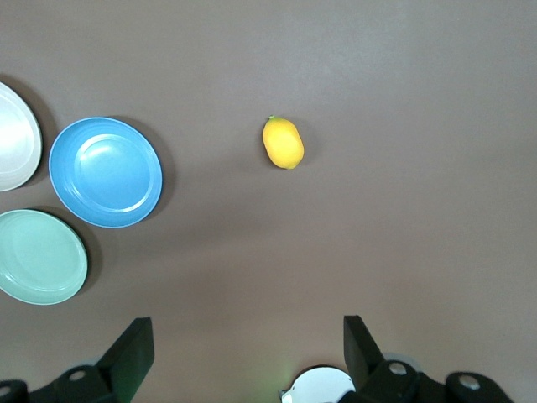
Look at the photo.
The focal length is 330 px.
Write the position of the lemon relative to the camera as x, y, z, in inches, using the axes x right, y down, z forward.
(0.7, -3.8, 19.6)

